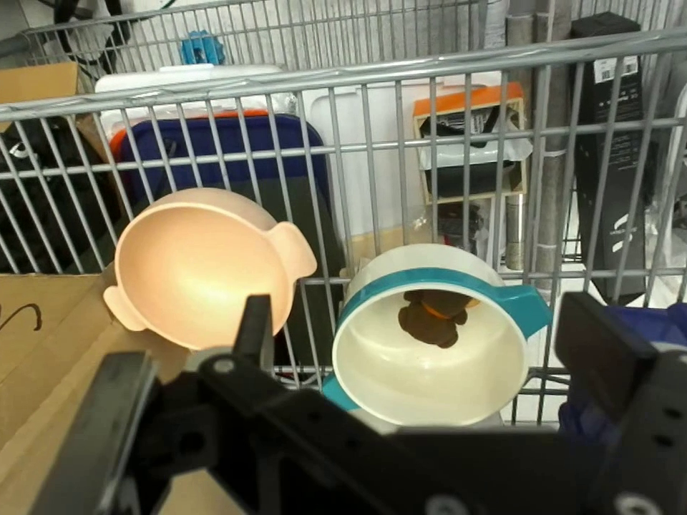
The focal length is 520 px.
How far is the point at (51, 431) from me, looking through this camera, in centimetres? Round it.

Maybe 30 centimetres.

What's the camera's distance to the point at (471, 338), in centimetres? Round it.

38 centimetres, roughly.

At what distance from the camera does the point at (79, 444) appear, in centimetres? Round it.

9 centimetres.

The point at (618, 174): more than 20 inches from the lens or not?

Yes

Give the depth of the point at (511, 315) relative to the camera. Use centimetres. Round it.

Maybe 32 centimetres.

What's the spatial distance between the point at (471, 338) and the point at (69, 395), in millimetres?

267 millimetres or so.

